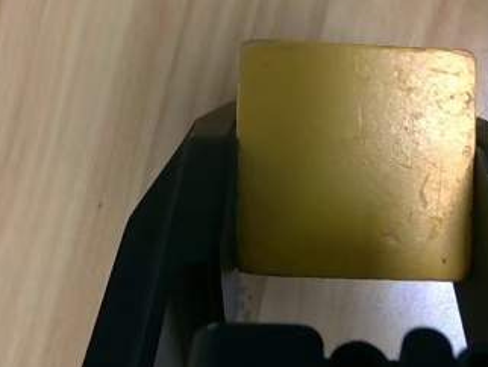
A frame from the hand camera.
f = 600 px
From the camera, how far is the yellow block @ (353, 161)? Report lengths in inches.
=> 3.9
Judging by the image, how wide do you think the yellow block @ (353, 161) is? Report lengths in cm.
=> 3.9
